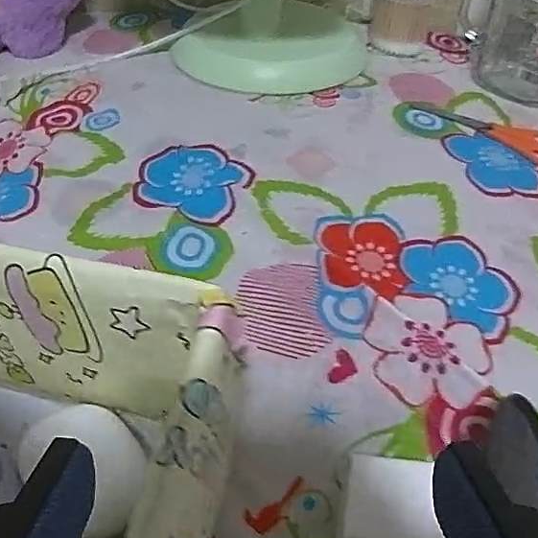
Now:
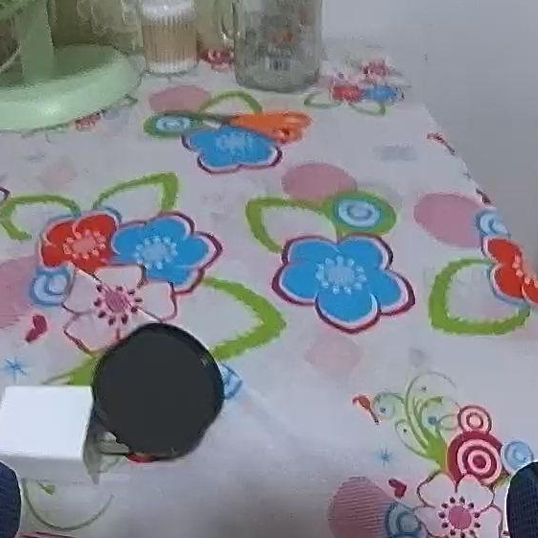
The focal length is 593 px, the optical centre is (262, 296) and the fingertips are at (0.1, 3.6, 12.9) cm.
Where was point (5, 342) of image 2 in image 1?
[302, 379]
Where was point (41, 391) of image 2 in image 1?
[390, 465]
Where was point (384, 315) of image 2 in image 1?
out of view
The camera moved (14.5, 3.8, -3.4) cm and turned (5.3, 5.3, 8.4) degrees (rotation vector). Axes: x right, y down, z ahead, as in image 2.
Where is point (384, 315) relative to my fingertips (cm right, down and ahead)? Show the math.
Same point in image 1: out of view, so can't triangulate
Depth ≈ 32.5 cm
Right of the camera = (x - centre x) * depth / focal length = (384 - 262) * 32.5 / 593 = 6.7 cm
Down from the camera = (y - centre y) * depth / focal length = (315 - 296) * 32.5 / 593 = 1.0 cm
Offset = (right, down, depth) - fingertips = (6.7, 1.0, 32.5) - (0.1, 3.6, 12.9) = (6.6, -2.6, 19.6) cm
Between the fingers? no
